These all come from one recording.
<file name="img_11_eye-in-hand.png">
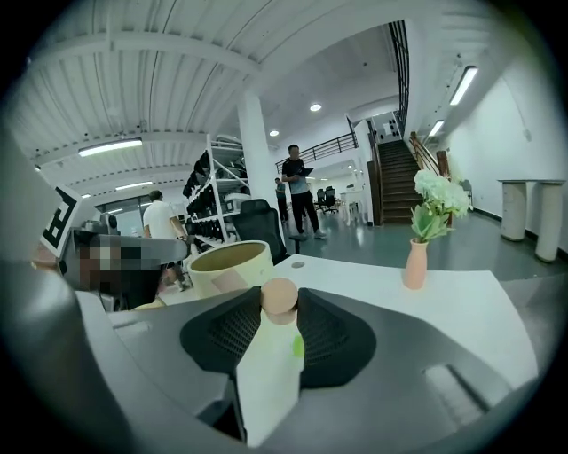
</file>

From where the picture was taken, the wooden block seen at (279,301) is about 0.3 feet away.
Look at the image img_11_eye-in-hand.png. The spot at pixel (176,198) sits 14.9 feet from the camera.
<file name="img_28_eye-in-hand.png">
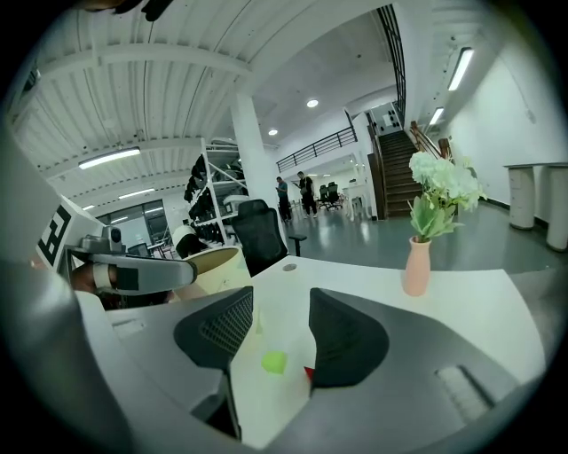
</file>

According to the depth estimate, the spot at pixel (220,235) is 5.0 feet from the camera.
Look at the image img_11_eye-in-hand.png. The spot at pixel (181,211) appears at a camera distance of 15.0 feet.
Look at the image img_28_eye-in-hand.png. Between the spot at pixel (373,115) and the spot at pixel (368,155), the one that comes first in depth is the spot at pixel (368,155).
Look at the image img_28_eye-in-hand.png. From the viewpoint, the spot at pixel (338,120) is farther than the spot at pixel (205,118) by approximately 10.1 feet.
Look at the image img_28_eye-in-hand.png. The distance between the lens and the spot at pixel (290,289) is 1.2 feet.
